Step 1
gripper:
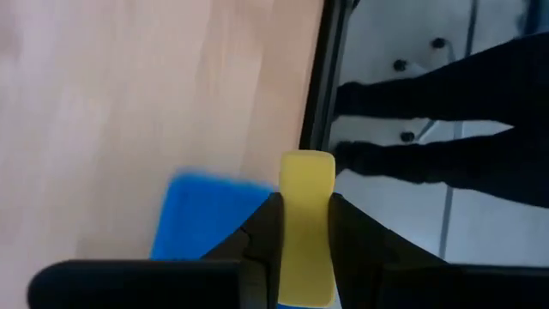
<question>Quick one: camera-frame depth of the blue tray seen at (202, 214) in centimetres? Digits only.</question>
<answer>20.4</answer>
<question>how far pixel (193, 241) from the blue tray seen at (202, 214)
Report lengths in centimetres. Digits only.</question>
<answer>2.0</answer>
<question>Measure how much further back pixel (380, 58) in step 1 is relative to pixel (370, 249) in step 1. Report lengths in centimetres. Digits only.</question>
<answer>136.1</answer>
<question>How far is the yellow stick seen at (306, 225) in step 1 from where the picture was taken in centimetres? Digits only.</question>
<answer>10.0</answer>
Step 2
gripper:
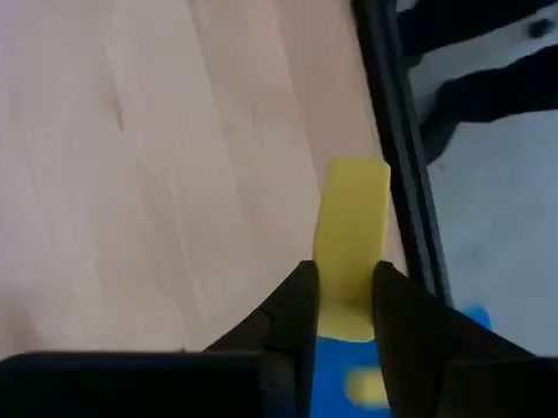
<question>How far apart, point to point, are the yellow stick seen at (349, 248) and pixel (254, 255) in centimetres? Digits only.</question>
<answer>12.3</answer>
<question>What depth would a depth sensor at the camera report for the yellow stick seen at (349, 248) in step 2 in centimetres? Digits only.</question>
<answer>10.6</answer>
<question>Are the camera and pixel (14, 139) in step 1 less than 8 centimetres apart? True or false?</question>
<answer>false</answer>
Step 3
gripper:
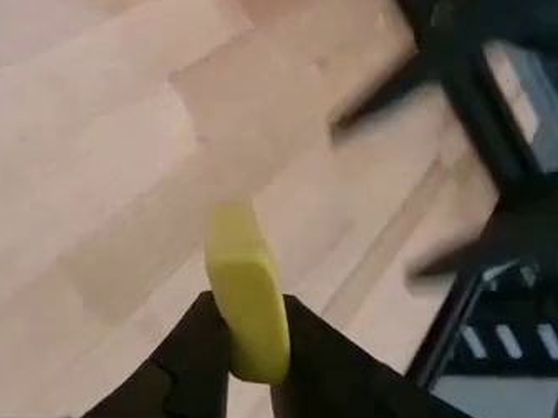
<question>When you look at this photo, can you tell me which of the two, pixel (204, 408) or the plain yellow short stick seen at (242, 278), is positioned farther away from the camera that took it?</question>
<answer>plain yellow short stick seen at (242, 278)</answer>
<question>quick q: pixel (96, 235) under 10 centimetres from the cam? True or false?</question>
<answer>false</answer>
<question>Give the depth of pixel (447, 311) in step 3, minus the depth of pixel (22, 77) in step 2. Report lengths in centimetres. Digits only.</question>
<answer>31.0</answer>
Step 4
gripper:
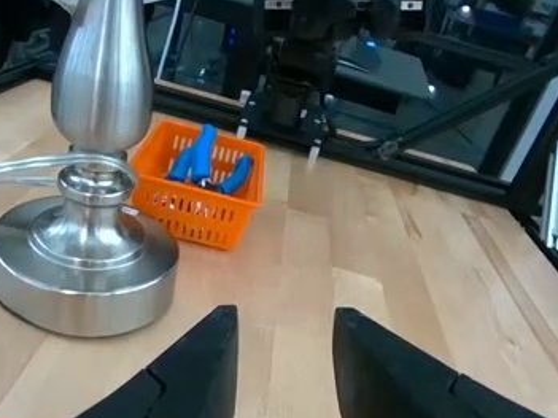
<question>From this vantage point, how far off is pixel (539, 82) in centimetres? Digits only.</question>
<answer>70.5</answer>
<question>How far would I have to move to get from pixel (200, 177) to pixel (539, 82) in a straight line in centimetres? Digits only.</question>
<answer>48.7</answer>
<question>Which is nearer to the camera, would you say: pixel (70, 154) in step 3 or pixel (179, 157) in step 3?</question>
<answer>pixel (70, 154) in step 3</answer>
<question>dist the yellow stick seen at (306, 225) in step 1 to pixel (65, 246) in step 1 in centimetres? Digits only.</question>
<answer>15.7</answer>
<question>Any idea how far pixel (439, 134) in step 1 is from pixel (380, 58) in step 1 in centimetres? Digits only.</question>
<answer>56.0</answer>
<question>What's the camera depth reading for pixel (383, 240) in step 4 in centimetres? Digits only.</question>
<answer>57.1</answer>
